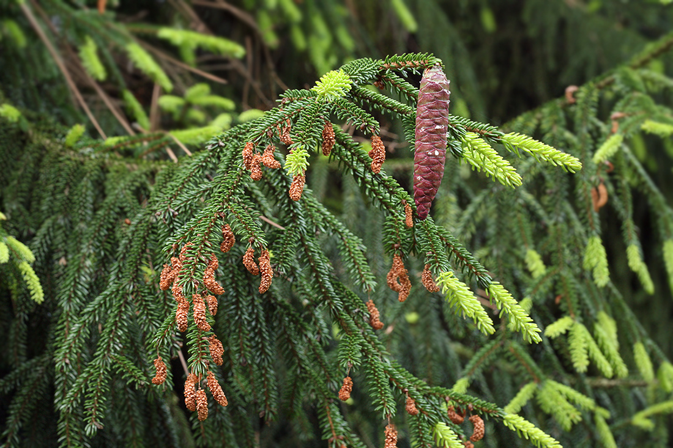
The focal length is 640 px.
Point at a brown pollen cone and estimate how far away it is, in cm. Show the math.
Position in the image: (399, 279)
Edges: (395, 253), (403, 301)
Apparent span = √((403 - 395)² + (301 - 253)²) = 49 px
Physical span ≈ 2.6 cm
Distance from the camera = focal length · physical span / apparent span = 640 · 2.6 / 49 = 34.0 cm
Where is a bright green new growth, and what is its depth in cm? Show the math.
Position in the image: (541, 151)
Edges: (502, 136), (581, 167)
Apparent span = √((581 - 502)² + (167 - 136)²) = 85 px
Physical span ≈ 4.3 cm
Distance from the camera = focal length · physical span / apparent span = 640 · 4.3 / 85 = 32.4 cm
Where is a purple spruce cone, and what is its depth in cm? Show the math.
Position in the image: (430, 137)
Edges: (423, 218), (438, 65)
Apparent span = √((438 - 423)² + (218 - 65)²) = 154 px
Physical span ≈ 7.5 cm
Distance from the camera = focal length · physical span / apparent span = 640 · 7.5 / 154 = 31.2 cm
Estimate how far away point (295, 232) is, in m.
0.364
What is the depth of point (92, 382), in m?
0.353
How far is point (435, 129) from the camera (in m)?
0.310
